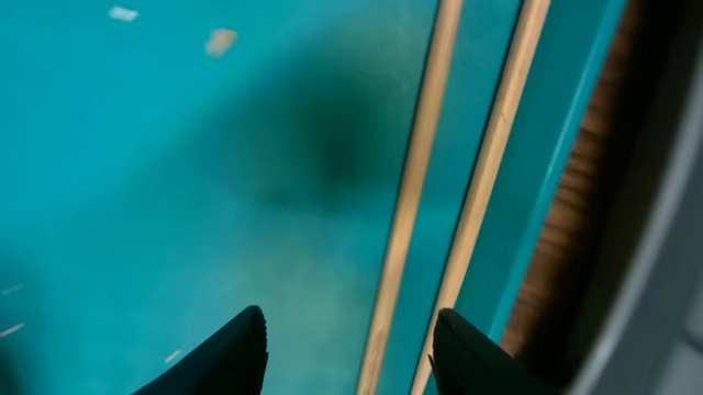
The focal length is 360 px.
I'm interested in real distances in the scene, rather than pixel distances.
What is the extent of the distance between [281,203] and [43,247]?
3.74 inches

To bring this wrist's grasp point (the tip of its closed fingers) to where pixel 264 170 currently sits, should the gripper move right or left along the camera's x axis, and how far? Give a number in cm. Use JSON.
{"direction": "left", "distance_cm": 3.1}

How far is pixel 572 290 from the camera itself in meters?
0.144

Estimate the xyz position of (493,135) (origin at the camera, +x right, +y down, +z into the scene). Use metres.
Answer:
(0.052, -0.022, 0.127)

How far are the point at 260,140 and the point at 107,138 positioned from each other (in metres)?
0.056

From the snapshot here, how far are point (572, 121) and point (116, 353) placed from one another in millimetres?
199

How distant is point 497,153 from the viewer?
0.423 ft

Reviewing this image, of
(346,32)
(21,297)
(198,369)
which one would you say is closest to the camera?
(198,369)

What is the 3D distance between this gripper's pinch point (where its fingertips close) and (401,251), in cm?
5.2

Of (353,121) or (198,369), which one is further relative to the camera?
(353,121)

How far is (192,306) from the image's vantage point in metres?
0.145

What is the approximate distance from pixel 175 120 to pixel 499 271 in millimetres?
132

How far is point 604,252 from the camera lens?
5.52 inches

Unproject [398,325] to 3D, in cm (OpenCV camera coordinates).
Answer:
(2.1, 5.4, 14.9)

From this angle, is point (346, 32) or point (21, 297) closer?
point (346, 32)

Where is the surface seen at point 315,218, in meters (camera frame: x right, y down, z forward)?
(-0.012, 0.009, 0.136)

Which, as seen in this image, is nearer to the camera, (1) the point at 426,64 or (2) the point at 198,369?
(2) the point at 198,369

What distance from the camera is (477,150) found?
0.132 meters

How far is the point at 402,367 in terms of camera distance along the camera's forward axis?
0.154 m

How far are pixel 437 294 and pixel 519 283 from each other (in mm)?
31

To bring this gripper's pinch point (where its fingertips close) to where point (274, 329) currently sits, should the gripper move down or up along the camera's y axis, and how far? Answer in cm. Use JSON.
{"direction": "down", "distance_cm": 2.1}

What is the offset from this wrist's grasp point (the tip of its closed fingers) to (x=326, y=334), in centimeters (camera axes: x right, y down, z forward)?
(-0.9, 2.3, 5.4)

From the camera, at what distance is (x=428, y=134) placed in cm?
12.9

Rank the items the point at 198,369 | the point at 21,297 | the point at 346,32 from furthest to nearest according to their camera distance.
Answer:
the point at 21,297, the point at 346,32, the point at 198,369

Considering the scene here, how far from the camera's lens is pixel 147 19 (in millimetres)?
119

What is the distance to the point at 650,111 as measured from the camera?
5.00 inches

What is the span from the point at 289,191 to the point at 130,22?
7.8 cm
